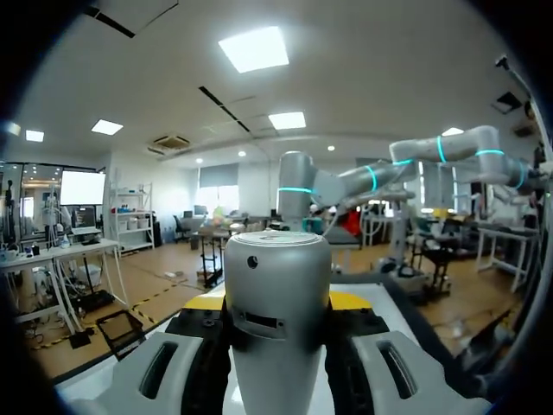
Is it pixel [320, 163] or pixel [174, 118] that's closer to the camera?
pixel [174, 118]
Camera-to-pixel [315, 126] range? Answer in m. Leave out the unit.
3.33
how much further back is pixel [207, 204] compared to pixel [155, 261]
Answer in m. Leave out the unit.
2.66
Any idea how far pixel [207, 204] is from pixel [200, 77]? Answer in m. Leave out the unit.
4.52
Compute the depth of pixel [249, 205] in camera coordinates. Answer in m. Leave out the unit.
5.50
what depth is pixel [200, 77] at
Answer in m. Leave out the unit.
1.61
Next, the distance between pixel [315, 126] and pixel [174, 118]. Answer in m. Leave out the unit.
2.69
